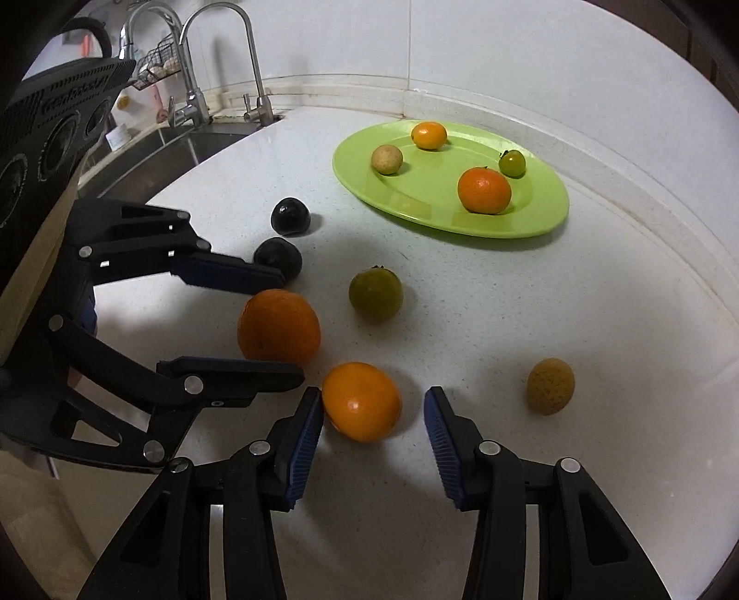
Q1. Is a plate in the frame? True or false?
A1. true

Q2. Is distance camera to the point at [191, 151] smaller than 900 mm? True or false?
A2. true

